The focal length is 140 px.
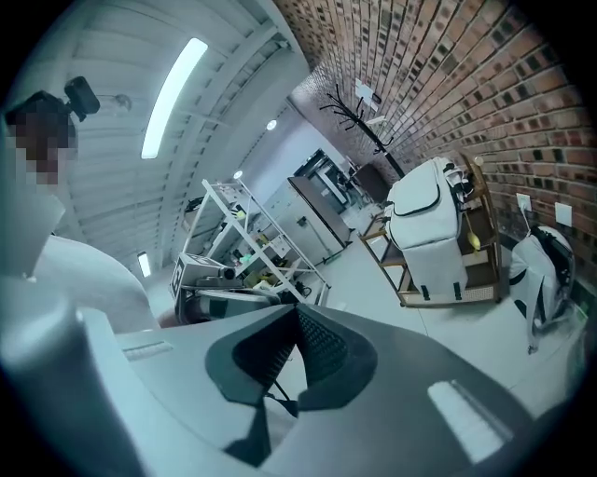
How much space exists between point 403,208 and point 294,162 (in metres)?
5.70

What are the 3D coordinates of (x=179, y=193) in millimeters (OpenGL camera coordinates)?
(-2187, 800, -2111)

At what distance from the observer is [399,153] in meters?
1.31

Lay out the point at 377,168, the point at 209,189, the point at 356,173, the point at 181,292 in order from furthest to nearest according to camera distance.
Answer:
the point at 356,173 > the point at 377,168 > the point at 209,189 > the point at 181,292

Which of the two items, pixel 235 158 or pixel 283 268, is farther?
pixel 235 158

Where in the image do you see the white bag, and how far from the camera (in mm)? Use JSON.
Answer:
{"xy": [426, 224], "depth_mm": 425}

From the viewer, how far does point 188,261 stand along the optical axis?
16.6 centimetres

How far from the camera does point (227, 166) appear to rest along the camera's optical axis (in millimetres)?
2027

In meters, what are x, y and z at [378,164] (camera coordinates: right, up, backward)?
(1.573, 1.404, -2.356)

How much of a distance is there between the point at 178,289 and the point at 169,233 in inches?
150.30

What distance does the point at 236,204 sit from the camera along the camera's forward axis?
1559mm

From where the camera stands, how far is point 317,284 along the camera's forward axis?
1843 millimetres

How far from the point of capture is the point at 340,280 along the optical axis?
6.101 ft

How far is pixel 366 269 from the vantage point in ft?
5.39

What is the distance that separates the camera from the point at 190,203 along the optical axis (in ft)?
5.66

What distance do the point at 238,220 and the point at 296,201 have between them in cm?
147.4

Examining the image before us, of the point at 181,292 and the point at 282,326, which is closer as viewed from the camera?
the point at 282,326

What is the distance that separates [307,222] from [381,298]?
1.96m
